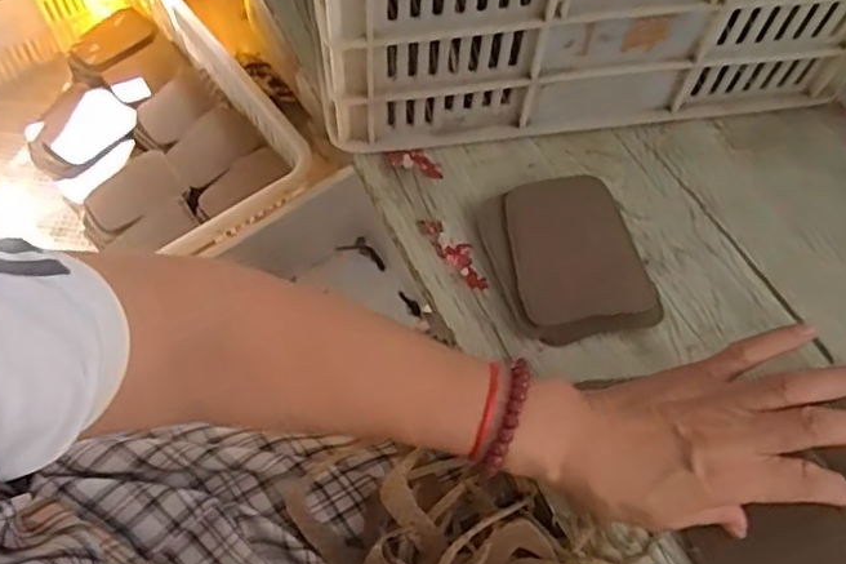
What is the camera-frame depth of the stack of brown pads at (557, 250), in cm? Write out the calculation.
Opposite edges: (527, 183), (597, 336)
True span parallel to the image plane ≈ 11.3 cm
Apparent span = √((597 - 527)² + (336 - 183)²) = 168 px
Focal length ≈ 740 px
Depth = focal length × true span / apparent span = 740 × 11.3 / 168 = 49.8 cm
